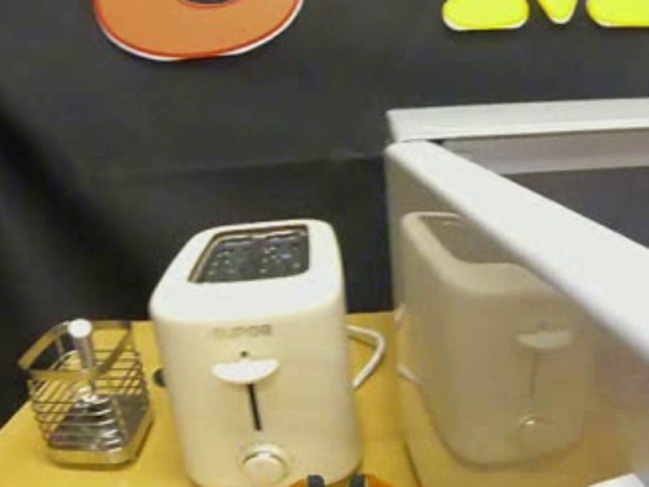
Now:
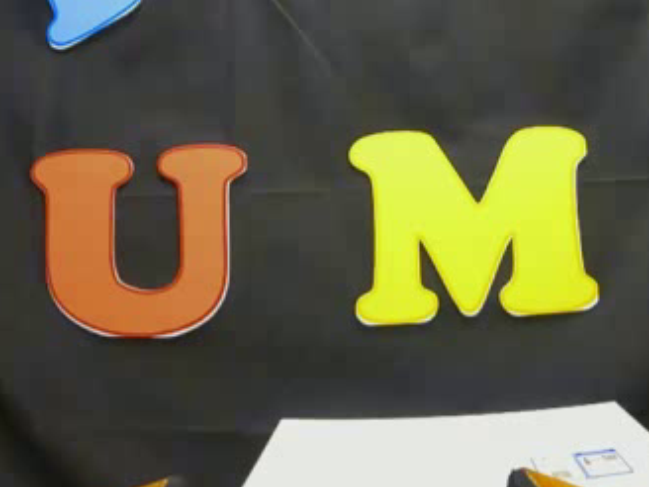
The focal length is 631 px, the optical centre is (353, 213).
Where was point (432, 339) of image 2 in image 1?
[522, 49]
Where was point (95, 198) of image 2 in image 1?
out of view
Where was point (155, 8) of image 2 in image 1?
out of view
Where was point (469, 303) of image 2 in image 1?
[558, 11]
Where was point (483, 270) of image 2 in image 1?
out of view
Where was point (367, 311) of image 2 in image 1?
[455, 15]
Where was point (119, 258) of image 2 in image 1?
out of view
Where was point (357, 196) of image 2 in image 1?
out of view
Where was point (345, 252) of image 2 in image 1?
out of view
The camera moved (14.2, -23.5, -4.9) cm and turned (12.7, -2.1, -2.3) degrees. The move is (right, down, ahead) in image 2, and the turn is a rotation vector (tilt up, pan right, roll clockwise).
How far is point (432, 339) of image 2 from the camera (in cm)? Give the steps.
Same point in image 1: (522, 49)
Lens distortion: too large to triangulate
Depth ≈ 83.1 cm
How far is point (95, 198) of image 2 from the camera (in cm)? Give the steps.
Same point in image 1: out of view, so can't triangulate
Depth ≈ 81.2 cm
